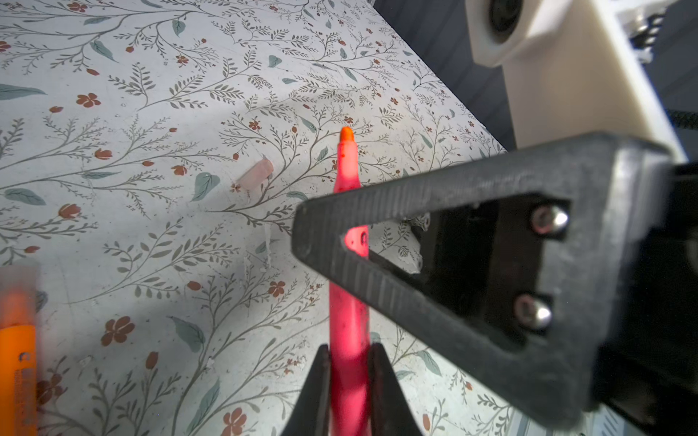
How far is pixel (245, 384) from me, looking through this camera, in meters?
0.174 meters.
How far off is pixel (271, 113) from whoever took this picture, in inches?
12.0 inches.
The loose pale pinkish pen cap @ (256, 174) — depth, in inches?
9.7 inches.
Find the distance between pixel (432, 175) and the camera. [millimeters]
62 millimeters.
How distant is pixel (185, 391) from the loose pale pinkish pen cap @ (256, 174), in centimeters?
17.0 centimeters.
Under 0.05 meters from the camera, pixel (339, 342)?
No.
